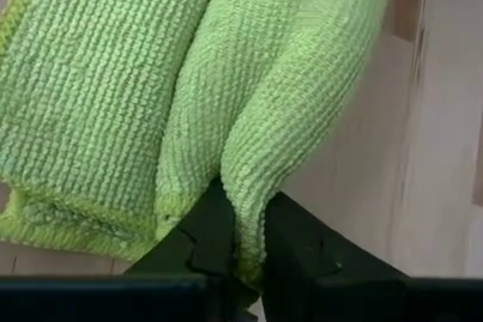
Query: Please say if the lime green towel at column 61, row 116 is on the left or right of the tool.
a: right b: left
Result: b: left
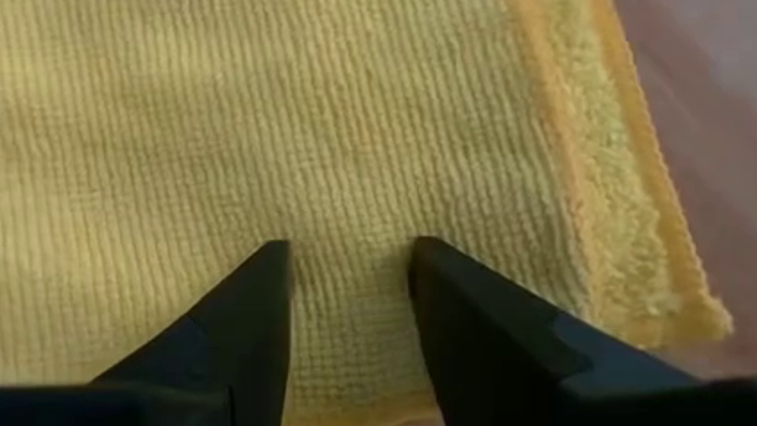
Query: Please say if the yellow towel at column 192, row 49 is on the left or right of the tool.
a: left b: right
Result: a: left
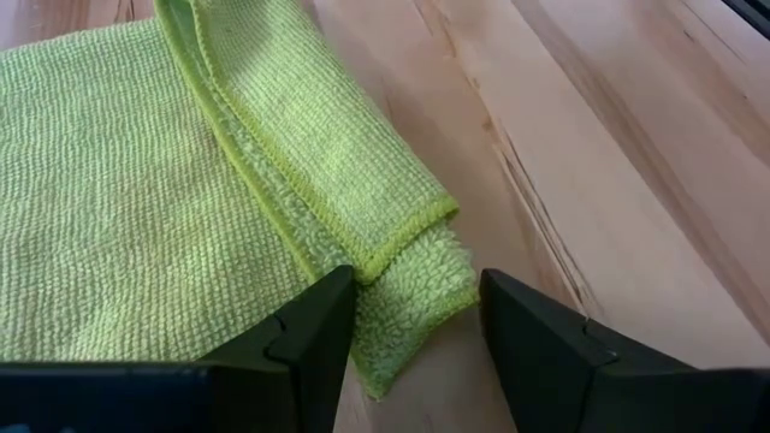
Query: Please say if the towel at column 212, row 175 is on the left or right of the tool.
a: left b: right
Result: a: left
